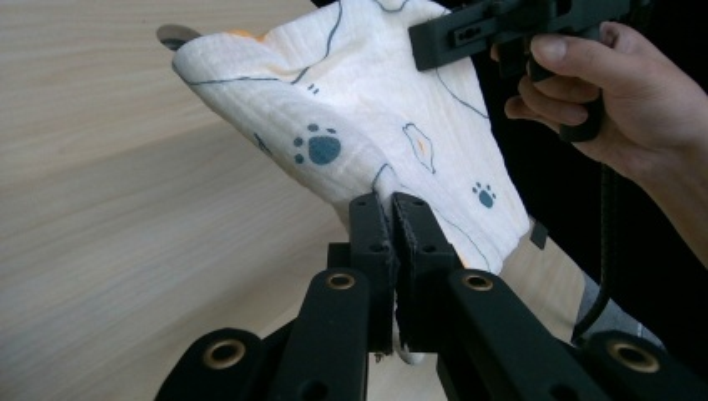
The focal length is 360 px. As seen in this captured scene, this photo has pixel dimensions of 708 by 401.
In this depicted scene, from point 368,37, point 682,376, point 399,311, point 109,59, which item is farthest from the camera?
point 109,59

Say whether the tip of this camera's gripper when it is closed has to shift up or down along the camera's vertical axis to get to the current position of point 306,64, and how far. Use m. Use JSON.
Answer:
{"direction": "up", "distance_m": 0.063}

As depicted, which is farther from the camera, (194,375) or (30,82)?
(30,82)

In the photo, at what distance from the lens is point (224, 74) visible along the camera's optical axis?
0.118 meters

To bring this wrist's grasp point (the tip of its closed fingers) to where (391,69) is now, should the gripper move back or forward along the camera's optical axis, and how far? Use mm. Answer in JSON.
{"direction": "forward", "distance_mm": 64}

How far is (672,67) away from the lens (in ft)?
0.689

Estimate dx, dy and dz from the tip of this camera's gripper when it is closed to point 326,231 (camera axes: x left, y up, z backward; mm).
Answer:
(35, -20, -214)

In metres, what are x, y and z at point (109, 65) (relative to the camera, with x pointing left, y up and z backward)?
(0.219, 0.120, -0.321)

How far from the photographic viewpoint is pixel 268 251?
0.291m

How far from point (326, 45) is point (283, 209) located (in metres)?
0.186

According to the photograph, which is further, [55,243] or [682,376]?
[55,243]

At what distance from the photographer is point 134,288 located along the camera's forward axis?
0.765ft

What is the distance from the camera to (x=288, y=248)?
0.300 meters

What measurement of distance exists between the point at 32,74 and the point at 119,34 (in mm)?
91

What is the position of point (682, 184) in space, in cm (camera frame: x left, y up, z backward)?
(-22.1, 1.1, -24.2)

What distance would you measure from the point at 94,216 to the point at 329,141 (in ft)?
0.717

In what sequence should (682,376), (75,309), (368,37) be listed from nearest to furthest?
(682,376) → (368,37) → (75,309)

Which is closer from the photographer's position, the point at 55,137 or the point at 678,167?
the point at 678,167

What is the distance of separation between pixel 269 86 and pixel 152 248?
18.6 centimetres

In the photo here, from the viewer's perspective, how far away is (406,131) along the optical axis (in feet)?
0.562

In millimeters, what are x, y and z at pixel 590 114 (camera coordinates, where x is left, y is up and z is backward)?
(-161, 59, -246)

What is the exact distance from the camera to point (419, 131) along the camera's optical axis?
17.8 centimetres

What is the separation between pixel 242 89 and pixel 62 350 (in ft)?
0.634

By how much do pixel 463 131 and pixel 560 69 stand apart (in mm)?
71

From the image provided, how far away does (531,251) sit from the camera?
451 millimetres

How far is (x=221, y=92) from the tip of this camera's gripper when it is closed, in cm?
6.8

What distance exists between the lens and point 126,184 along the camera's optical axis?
0.882 feet
